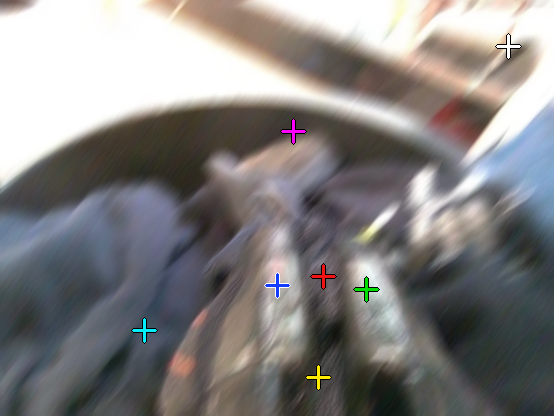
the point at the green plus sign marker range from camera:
0.066 m
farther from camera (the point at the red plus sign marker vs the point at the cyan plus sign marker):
The point at the cyan plus sign marker
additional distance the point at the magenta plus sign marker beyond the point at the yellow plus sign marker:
0.177 m
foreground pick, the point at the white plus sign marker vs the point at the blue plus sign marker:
The point at the blue plus sign marker
